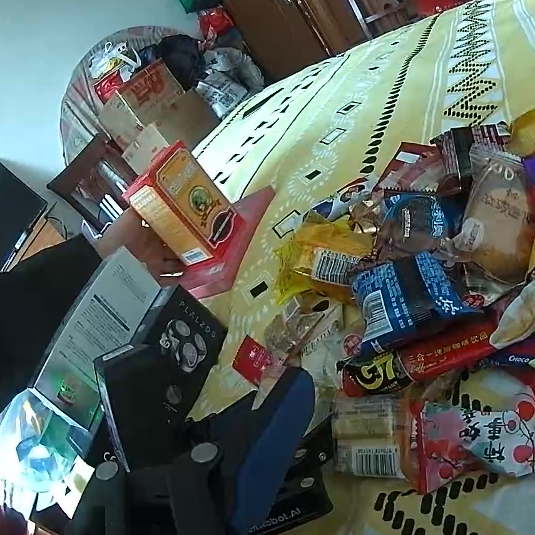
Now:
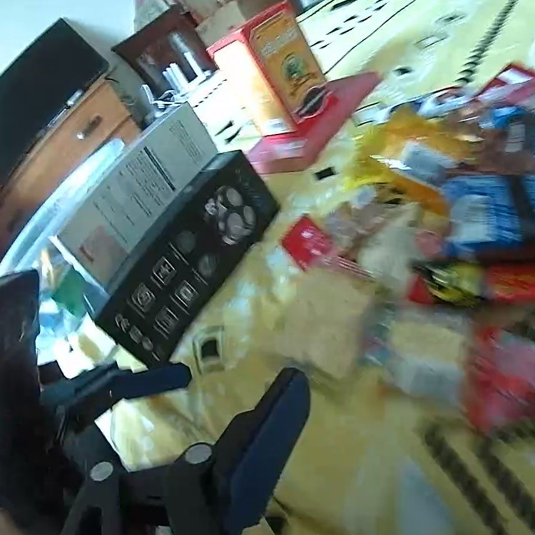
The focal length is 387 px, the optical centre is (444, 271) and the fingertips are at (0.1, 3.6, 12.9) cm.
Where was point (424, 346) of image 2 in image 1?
[364, 432]
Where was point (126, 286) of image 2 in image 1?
[105, 424]
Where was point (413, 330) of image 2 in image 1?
[353, 420]
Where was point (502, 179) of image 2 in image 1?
[400, 267]
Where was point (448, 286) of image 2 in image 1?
[372, 377]
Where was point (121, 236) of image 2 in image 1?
[91, 380]
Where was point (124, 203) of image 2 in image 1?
[88, 349]
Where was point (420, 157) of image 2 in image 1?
[330, 261]
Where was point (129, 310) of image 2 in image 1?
[112, 445]
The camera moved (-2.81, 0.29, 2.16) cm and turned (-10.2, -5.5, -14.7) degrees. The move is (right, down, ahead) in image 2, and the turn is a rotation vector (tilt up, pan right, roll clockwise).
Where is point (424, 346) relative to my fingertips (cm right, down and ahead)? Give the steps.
Same point in image 1: (364, 432)
Lens distortion: too large to triangulate
Depth by eye ~ 16.2 cm
Right of the camera = (x - centre x) * depth / focal length = (424 - 444) * 16.2 / 387 = -0.8 cm
Down from the camera = (y - centre y) * depth / focal length = (346 - 271) * 16.2 / 387 = 3.1 cm
Offset = (right, down, depth) - fingertips = (-0.8, 3.1, 16.2) - (0.1, 3.6, 12.9) = (-0.9, -0.5, 3.3) cm
Between the fingers? no
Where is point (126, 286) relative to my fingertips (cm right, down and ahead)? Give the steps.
Same point in image 1: (105, 424)
Lens distortion: too large to triangulate
Depth by eye ~ 20.7 cm
Right of the camera ~ -22.9 cm
Down from the camera ~ 1.1 cm
Offset = (right, down, depth) - fingertips = (-22.9, 1.1, 20.7) - (0.1, 3.6, 12.9) = (-23.0, -2.5, 7.8) cm
Between the fingers? no
